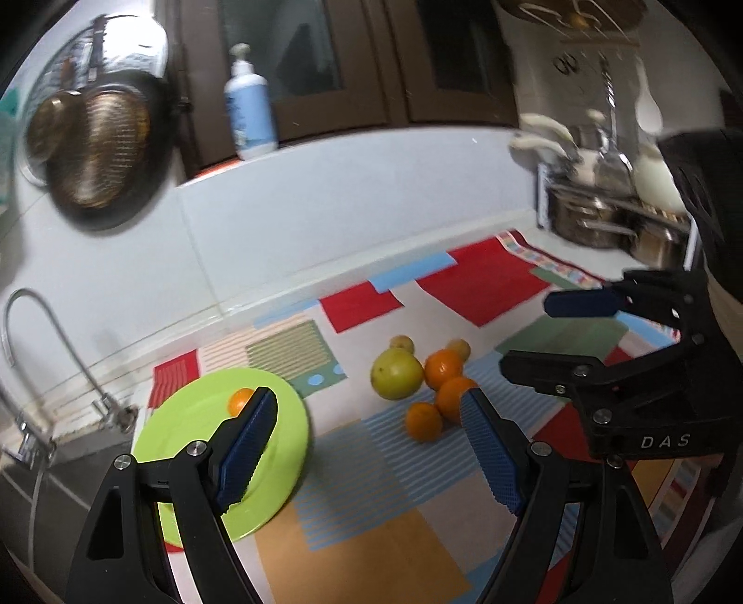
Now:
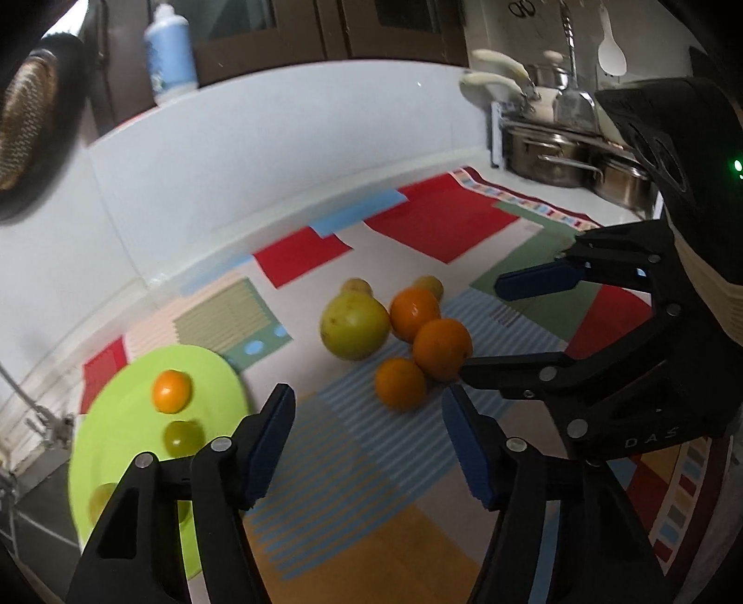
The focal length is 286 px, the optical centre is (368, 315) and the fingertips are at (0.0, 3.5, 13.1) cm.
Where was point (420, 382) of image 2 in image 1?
[438, 422]
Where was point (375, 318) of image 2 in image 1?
[412, 371]
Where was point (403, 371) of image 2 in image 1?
[426, 412]
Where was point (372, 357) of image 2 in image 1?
[407, 399]
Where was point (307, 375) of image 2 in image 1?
[356, 406]
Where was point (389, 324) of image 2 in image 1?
[423, 376]
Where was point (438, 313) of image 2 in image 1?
[460, 372]
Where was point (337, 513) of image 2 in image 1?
[362, 506]
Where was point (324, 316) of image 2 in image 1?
[374, 364]
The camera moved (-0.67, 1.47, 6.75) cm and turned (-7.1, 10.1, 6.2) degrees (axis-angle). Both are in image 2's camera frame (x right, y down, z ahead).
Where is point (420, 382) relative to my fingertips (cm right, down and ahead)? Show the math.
Same point in image 1: (438, 422)
Lens distortion: too large to triangulate
Depth ≈ 16.8 cm
Right of the camera ≈ 3.2 cm
Down from the camera ≈ 4.1 cm
From the fingertips = (right, down, depth) - fingertips = (3.2, 4.1, 16.8) - (0.0, 3.5, 13.1) = (3.2, 0.6, 3.7) cm
Would closing now pinch that exact spot? no
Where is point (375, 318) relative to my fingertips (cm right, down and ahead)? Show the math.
Same point in image 1: (412, 371)
Lens distortion: too large to triangulate
Depth ≈ 19.3 cm
Right of the camera = (x - centre x) × depth / focal length = (375 - 368) × 19.3 / 286 = 0.5 cm
Down from the camera = (y - centre y) × depth / focal length = (318 - 315) × 19.3 / 286 = 0.2 cm
From the fingertips = (right, down, depth) - fingertips = (0.5, 0.2, 19.3) - (0.0, 3.5, 13.1) = (0.5, -3.3, 6.2) cm
Would closing now pinch that exact spot? no
